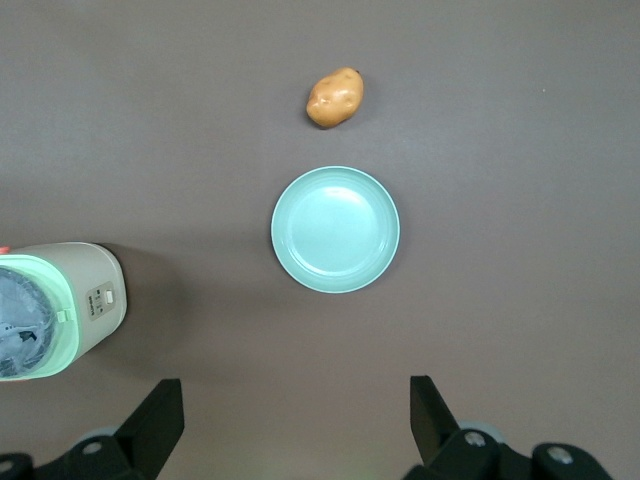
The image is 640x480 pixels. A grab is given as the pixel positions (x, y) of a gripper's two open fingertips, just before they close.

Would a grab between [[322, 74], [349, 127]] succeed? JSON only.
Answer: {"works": true}

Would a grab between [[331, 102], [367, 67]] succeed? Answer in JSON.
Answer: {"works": false, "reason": "finger_hits_object"}

